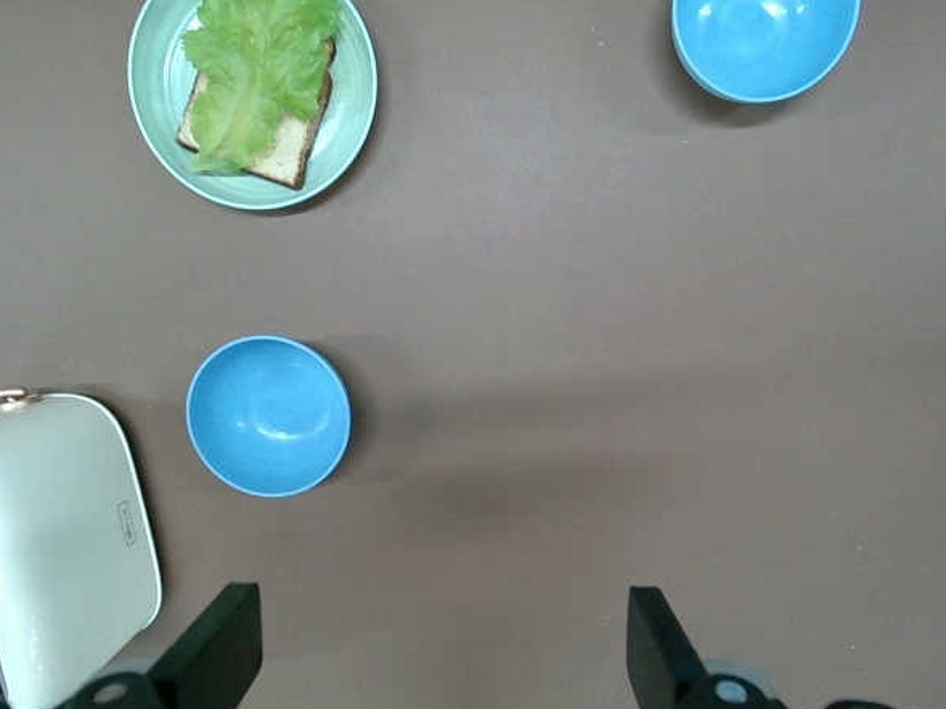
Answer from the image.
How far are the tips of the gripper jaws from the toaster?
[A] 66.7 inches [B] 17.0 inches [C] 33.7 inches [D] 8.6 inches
B
